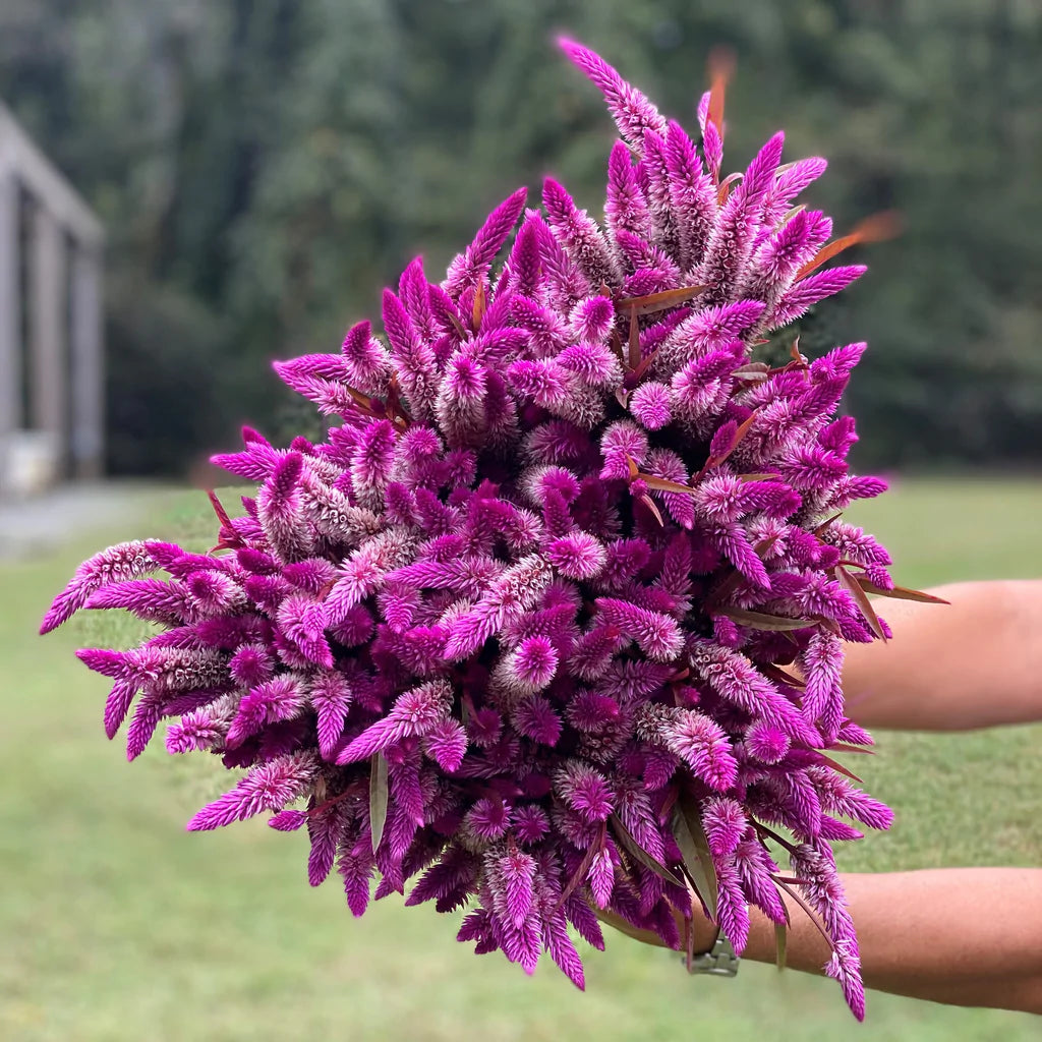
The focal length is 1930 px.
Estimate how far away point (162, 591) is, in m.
1.079
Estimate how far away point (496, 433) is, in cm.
110.1
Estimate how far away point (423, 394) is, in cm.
110.1
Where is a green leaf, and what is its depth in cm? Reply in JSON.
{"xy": [695, 852], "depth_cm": 107.6}
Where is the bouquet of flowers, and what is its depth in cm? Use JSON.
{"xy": [545, 573], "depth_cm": 104.7}
